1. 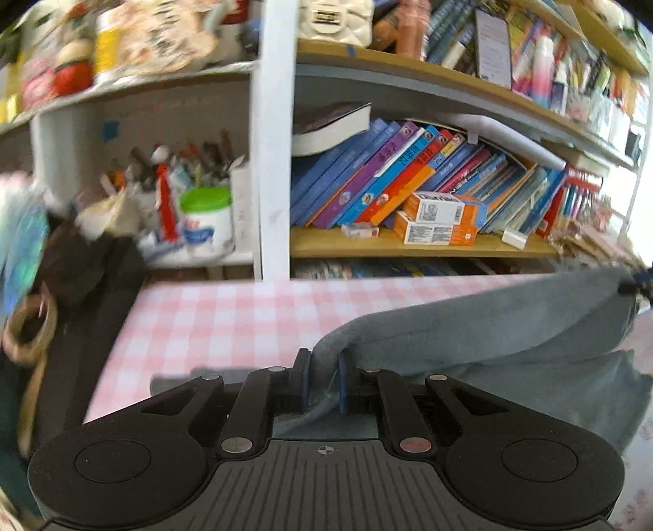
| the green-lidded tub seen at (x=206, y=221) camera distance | 17.0 inches |
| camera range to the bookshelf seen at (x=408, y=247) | 18.8 inches |
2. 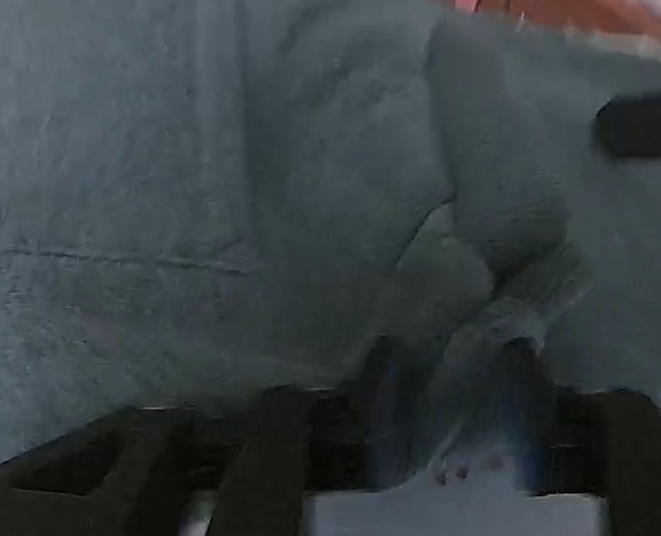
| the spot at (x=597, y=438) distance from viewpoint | 3.5 inches |
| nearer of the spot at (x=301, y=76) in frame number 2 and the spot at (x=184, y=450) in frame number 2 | the spot at (x=184, y=450) in frame number 2 |
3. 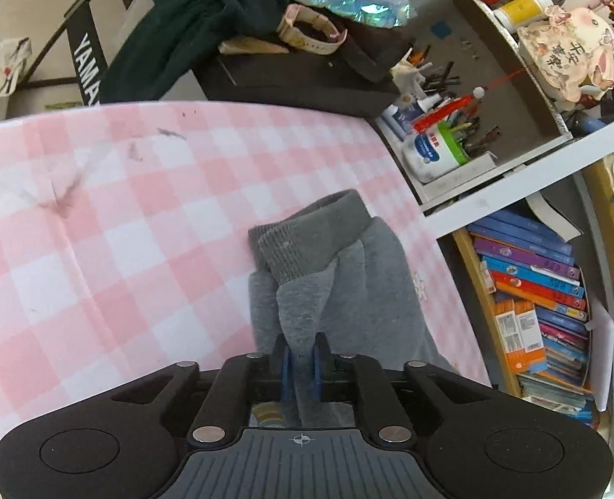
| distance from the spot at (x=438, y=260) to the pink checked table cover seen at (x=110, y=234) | 17.7 inches |
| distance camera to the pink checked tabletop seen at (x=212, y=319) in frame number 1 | 14.2 inches |
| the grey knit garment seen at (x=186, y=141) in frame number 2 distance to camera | 6.9 inches |
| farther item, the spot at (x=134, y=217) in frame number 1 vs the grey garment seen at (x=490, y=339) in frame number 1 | the spot at (x=134, y=217) in frame number 1 |
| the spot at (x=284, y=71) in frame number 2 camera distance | 7.6 inches |
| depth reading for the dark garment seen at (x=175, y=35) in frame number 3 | 9.4 inches |
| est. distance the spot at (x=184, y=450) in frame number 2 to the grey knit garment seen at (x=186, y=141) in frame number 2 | 3.9 inches |
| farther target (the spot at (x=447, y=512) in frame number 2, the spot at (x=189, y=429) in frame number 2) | the spot at (x=447, y=512) in frame number 2 |
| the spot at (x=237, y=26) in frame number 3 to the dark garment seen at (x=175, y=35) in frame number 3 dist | 2.5 inches |
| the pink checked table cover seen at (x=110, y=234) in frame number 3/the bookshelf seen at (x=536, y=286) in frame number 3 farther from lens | the bookshelf |
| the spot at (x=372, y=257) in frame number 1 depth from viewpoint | 22.3 inches |
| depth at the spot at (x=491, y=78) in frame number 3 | 22.9 inches |
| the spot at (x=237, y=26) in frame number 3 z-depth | 9.3 inches |
